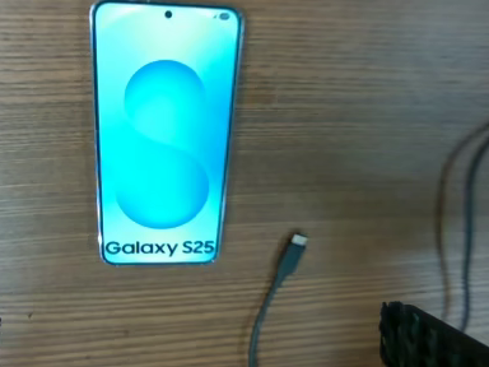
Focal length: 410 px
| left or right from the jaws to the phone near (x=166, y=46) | Left |
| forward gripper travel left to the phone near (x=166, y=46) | 5 inches |
